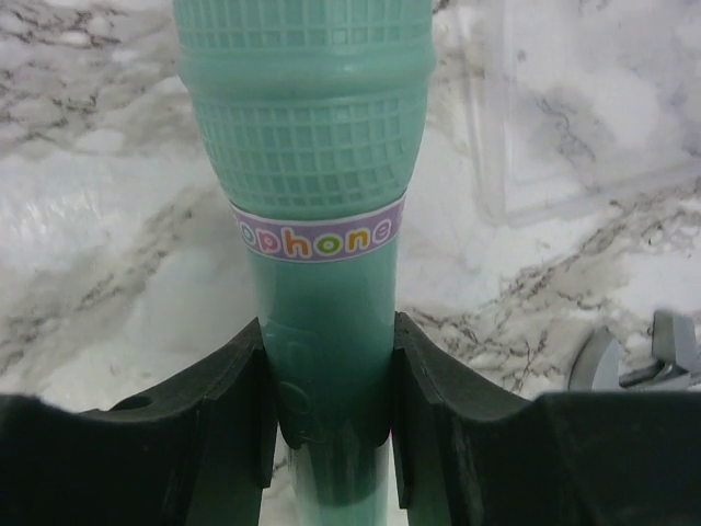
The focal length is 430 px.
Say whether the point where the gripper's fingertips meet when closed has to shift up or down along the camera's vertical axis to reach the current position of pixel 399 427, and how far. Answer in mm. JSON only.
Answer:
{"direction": "down", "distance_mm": 20}

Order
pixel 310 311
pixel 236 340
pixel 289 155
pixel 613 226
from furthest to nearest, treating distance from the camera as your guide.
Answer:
pixel 613 226
pixel 236 340
pixel 310 311
pixel 289 155

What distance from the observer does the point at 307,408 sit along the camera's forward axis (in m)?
0.100

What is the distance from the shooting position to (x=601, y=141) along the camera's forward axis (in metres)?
0.194

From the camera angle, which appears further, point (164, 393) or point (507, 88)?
point (507, 88)

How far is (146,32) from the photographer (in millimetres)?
129

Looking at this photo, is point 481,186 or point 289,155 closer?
point 289,155

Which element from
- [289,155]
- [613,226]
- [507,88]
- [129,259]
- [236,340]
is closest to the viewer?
[289,155]

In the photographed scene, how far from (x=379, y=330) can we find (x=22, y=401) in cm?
6.7

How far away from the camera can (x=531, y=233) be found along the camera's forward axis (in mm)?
191

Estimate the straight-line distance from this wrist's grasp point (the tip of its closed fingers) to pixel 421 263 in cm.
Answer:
4.7

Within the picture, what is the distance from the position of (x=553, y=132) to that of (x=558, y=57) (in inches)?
1.18

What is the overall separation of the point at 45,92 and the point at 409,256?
0.131m

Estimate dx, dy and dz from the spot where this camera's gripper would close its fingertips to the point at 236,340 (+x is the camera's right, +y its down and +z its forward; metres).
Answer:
(-0.025, 0.000, -0.036)

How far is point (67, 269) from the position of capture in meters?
0.134

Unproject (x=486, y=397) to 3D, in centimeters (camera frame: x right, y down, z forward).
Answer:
(2.3, 2.3, 7.5)

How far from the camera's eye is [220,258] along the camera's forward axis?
14.9 centimetres

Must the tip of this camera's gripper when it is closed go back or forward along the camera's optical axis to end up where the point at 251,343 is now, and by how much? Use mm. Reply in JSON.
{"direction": "back", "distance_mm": 40}

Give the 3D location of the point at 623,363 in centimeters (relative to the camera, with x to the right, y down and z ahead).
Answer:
(14.3, 5.2, 22.5)

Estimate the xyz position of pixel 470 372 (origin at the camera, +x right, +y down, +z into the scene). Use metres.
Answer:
(0.025, 0.023, 0.091)

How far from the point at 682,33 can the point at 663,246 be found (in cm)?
10.0

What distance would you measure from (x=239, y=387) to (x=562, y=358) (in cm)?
17.9

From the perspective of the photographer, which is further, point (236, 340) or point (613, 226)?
point (613, 226)

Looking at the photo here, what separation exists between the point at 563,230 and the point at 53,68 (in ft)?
0.662

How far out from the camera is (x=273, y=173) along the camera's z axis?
0.207 ft

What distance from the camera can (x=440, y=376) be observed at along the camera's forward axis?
8.8cm

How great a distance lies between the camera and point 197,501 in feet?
0.213
